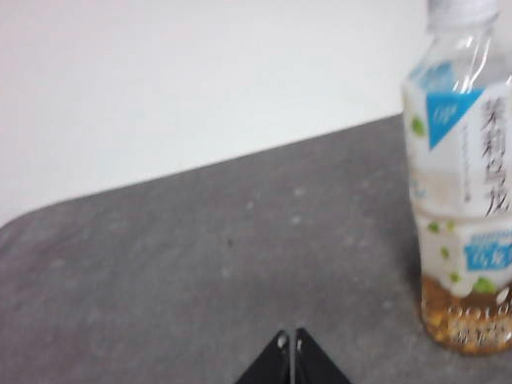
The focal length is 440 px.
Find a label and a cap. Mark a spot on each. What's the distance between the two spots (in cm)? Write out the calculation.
Label: at (469, 141), depth ≈ 20.7 cm
Cap: at (445, 15), depth ≈ 20.6 cm
Difference across the image ≈ 5.9 cm
Depth difference = 20.7 - 20.6 = 0.1 cm
Total distance = √(difference across the image² + depth difference²) = √(5.9² + 0.1²) = 5.9 cm
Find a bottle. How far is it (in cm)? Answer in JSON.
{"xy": [469, 92], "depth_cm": 19.7}
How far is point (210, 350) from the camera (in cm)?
34.1
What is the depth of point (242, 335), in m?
0.348
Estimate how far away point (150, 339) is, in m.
0.369
